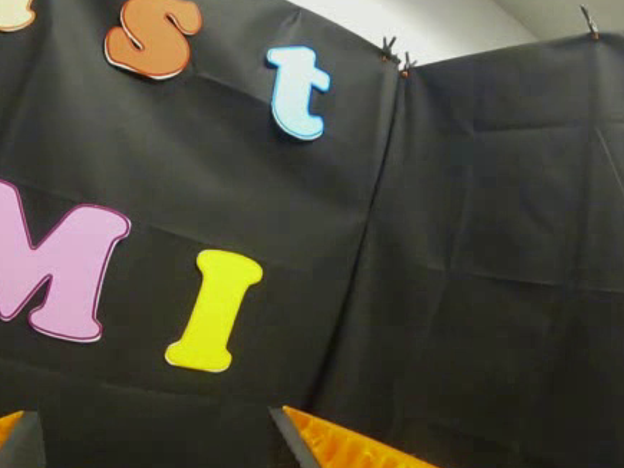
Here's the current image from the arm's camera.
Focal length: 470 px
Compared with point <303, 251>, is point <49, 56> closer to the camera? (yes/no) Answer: yes
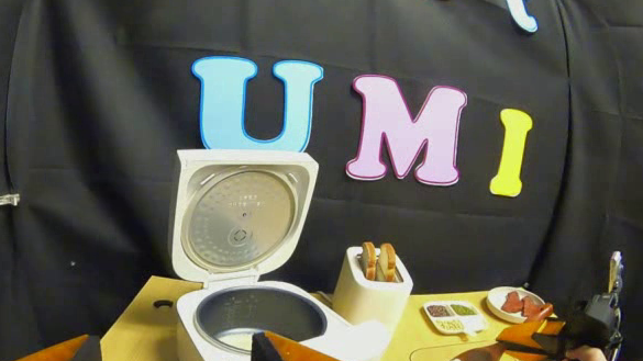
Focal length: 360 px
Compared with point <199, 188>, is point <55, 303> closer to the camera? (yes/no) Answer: no
